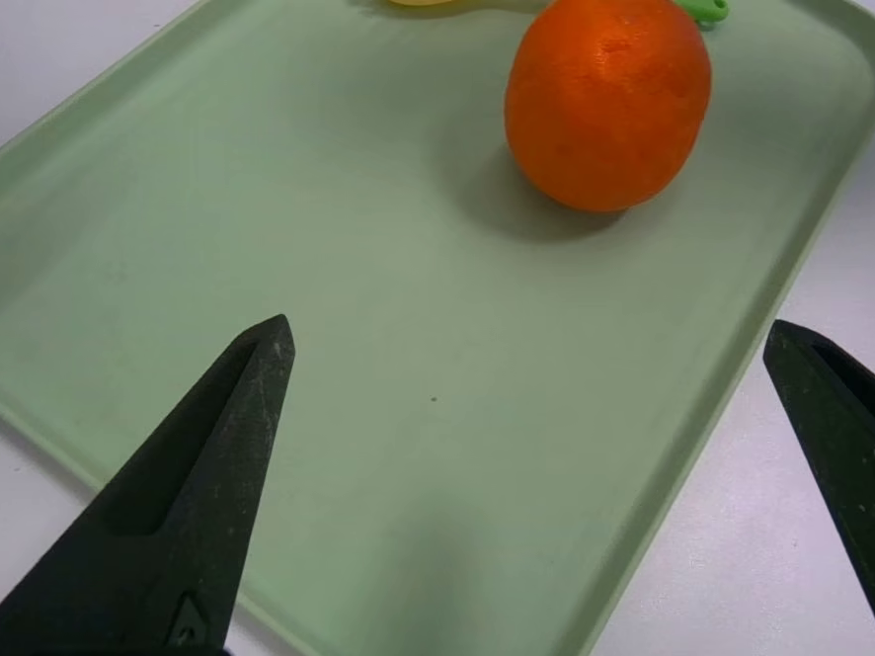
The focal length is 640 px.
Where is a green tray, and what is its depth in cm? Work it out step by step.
Pixel: (270, 176)
Opposite edges: (106, 73), (718, 411)
Apparent size = sqrt((718 - 106)**2 + (411 - 73)**2) = 699 px
Physical size ~ 27.3 cm
Depth = focal length * physical size / apparent size = 640 * 27.3 / 699 = 25.0 cm
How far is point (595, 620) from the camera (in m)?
0.203
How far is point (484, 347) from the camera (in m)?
0.238
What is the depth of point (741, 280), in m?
0.262
